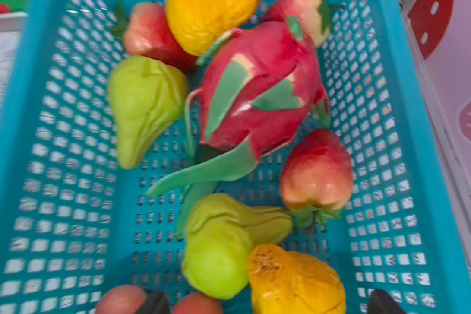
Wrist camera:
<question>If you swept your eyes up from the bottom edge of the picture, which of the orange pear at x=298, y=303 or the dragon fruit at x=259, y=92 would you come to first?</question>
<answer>the orange pear</answer>
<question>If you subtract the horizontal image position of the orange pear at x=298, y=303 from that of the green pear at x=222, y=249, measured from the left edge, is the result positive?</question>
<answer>no</answer>
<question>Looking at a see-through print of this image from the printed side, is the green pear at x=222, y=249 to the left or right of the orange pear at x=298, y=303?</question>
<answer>left</answer>
